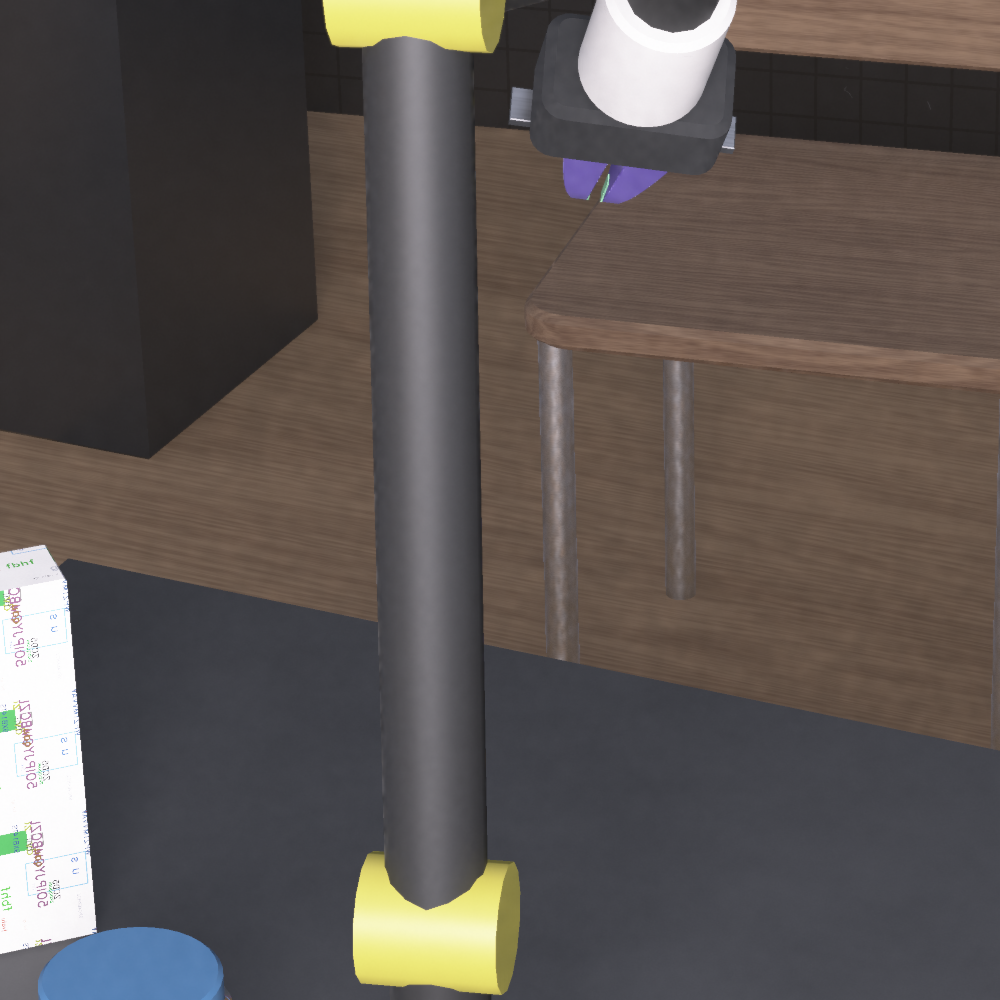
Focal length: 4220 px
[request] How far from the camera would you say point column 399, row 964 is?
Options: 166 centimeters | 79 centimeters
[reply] 166 centimeters
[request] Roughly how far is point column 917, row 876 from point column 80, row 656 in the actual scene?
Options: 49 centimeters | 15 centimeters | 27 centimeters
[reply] 49 centimeters
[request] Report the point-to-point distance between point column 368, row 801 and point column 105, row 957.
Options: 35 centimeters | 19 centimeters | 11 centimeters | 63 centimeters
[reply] 35 centimeters
